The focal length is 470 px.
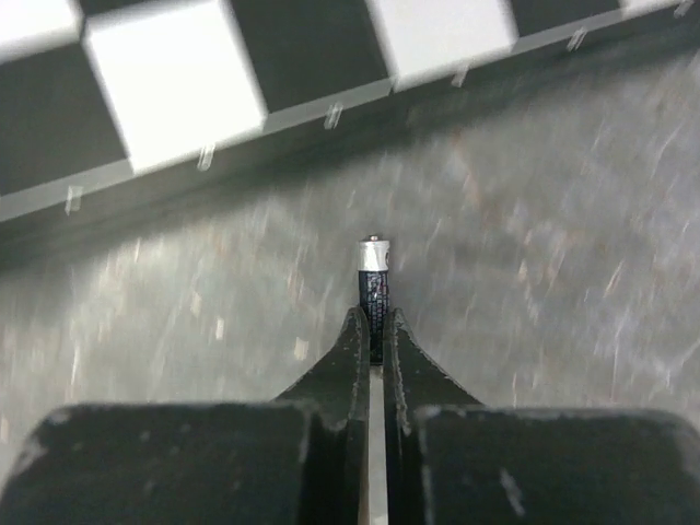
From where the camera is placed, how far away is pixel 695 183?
0.157 m

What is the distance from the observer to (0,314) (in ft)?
0.486

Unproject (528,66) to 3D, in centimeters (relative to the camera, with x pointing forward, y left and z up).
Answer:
(12.9, -5.0, 5.5)

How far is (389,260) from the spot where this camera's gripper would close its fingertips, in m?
0.019

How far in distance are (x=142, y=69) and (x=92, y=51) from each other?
0.50 inches

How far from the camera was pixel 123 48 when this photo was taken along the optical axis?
0.124 m

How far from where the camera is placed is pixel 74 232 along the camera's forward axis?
127 mm

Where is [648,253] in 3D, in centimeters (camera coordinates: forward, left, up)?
(15.8, -10.5, 0.3)

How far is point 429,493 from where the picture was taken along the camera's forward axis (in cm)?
3.3

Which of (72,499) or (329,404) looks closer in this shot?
(72,499)

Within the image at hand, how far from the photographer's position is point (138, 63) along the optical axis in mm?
124

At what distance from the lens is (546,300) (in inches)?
6.20

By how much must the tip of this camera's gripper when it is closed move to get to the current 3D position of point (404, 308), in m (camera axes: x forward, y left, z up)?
(0.006, -0.009, 0.002)

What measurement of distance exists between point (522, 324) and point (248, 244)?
0.310 ft

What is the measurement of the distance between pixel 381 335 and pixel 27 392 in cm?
11.1

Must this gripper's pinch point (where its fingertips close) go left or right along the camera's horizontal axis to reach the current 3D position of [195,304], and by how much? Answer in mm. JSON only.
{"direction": "left", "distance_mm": 57}

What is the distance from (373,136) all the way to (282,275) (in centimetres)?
5.2

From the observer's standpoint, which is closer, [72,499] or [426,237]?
[72,499]

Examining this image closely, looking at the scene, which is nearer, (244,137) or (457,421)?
(457,421)

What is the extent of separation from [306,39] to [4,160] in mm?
82

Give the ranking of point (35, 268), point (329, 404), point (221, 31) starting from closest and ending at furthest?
point (329, 404), point (221, 31), point (35, 268)

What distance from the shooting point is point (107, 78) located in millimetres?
124

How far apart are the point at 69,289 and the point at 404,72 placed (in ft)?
0.387

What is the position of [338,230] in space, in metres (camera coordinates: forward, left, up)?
(0.151, 0.003, 0.010)

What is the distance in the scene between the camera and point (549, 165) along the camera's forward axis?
0.503 ft

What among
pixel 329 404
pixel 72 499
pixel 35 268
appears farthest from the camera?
pixel 35 268

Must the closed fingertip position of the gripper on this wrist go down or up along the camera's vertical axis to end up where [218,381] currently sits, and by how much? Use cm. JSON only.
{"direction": "down", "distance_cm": 2.1}
